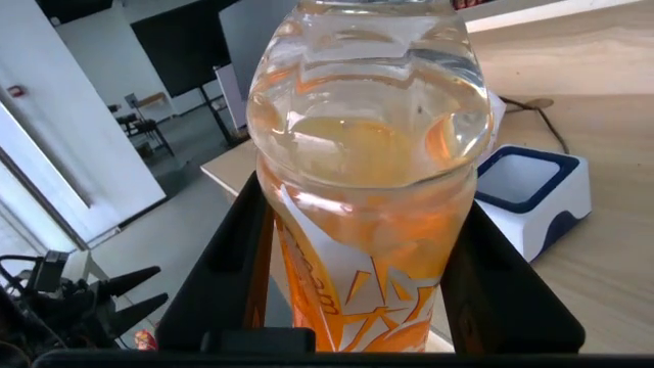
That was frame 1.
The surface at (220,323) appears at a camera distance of 69 mm.
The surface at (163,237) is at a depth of 2913 mm.
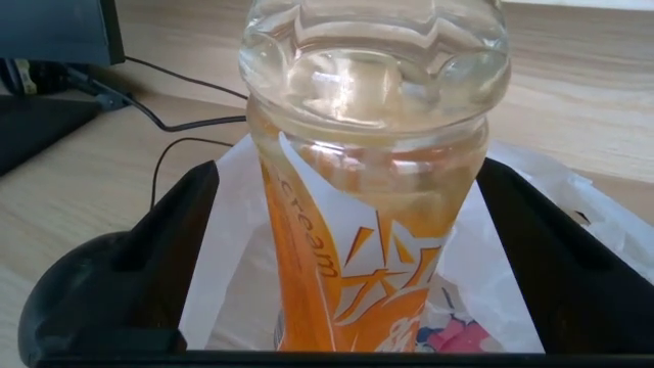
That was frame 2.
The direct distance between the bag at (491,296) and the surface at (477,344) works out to 29 mm.
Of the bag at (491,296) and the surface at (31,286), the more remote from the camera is the surface at (31,286).
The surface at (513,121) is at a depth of 343 mm.
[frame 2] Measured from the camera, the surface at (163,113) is 431 mm away.
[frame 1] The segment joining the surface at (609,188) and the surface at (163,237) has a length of 3096 mm.
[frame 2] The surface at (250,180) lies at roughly 180 mm from the camera.
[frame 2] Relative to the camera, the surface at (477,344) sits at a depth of 198 mm.
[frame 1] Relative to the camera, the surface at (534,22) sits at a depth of 579 mm.
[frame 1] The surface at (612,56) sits 517 mm from the camera.
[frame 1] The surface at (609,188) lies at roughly 378 mm from the camera.
